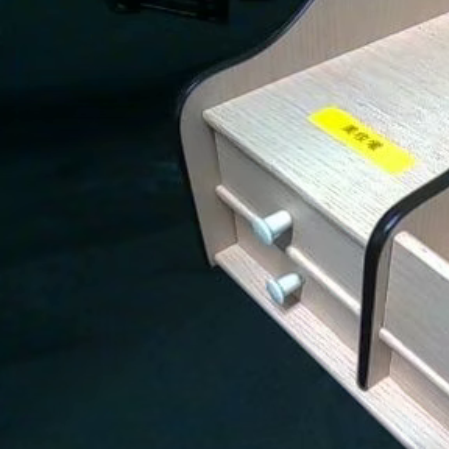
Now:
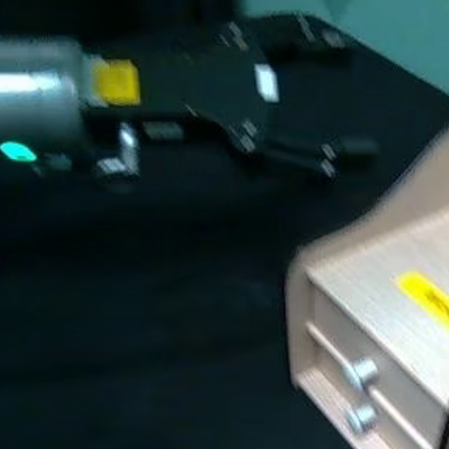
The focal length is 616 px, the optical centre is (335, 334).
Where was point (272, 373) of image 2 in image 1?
[186, 254]
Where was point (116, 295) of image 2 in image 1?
[3, 184]
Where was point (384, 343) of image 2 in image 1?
[294, 182]
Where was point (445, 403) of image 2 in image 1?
[367, 239]
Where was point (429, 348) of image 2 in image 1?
[348, 184]
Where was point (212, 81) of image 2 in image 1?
out of view
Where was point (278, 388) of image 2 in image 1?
[193, 270]
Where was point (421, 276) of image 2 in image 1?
[339, 110]
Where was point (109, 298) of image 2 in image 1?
out of view
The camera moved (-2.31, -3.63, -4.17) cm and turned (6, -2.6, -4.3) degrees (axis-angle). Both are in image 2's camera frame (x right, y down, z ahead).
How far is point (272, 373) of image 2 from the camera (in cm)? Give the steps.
In image 1: (186, 254)
Lens distortion: small
Corrected for the turn = (186, 254) rotated by (-6, 2.6, 4.3) degrees = (220, 310)
Shift in y = 310 - 373 = -63 px
Pixels from centre = 310 - 334 = -24 px
Depth = (focal length · move down - pixels from centre · move ahead) / shift = (616 · (-3.63) - (-24) · (-4.17)) / (-63) = (-2236.08 - 100.08) / (-63) = -2336.16 / (-63) = 37.1 cm
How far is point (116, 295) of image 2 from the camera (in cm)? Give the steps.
In image 1: (3, 184)
Lens distortion: small
Corrected for the turn = (3, 184) rotated by (-6, 2.6, 4.3) degrees = (54, 231)
Shift in y = 231 - 295 = -64 px
Pixels from centre = 231 - 334 = -103 px
Depth = (focal length · move down - pixels from centre · move ahead) / shift = (616 · (-3.63) - (-103) · (-4.17)) / (-64) = (-2236.08 - 429.51) / (-64) = -2665.59 / (-64) = 41.6 cm
